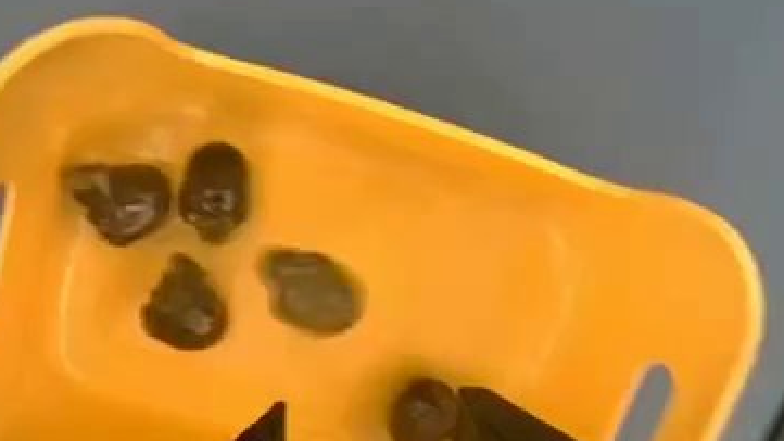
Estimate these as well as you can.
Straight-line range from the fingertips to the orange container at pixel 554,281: four inches.
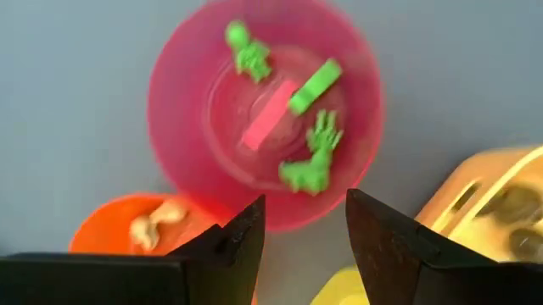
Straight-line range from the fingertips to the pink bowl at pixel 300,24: four inches.
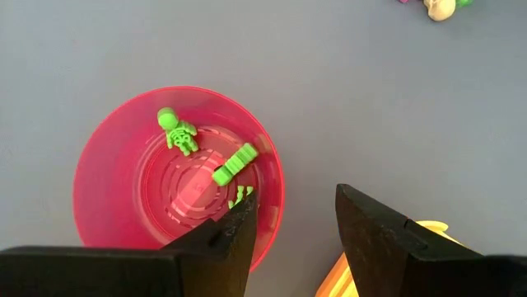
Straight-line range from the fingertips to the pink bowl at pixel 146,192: five inches.
